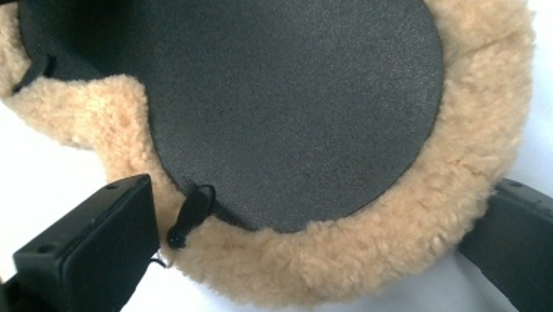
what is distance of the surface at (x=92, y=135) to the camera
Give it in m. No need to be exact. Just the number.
0.11

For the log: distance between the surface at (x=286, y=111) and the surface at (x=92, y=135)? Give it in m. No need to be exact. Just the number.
0.07

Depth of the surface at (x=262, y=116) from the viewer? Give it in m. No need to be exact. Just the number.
0.10

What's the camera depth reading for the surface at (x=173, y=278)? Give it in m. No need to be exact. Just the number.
0.12

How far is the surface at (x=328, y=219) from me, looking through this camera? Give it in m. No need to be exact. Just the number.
0.08

